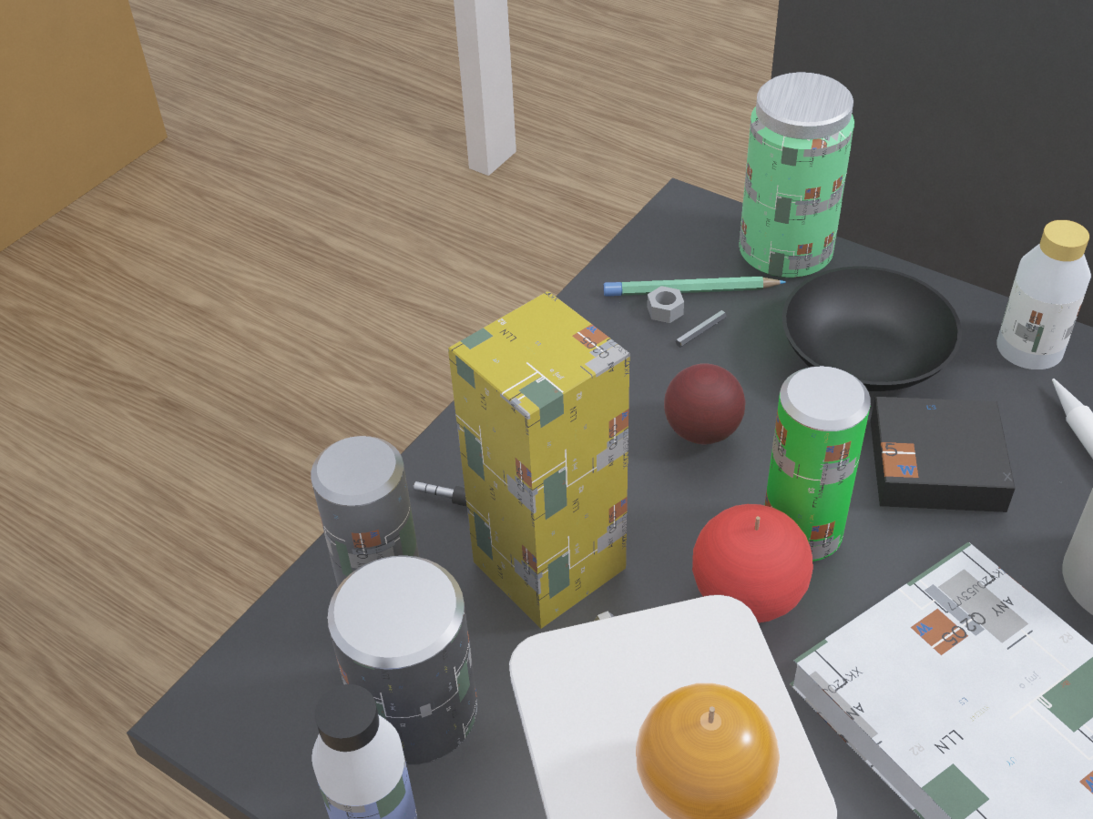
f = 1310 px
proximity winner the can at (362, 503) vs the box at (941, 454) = can
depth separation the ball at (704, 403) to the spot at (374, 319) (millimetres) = 1357
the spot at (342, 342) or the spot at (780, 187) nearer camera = spot at (780, 187)
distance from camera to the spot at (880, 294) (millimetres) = 1006
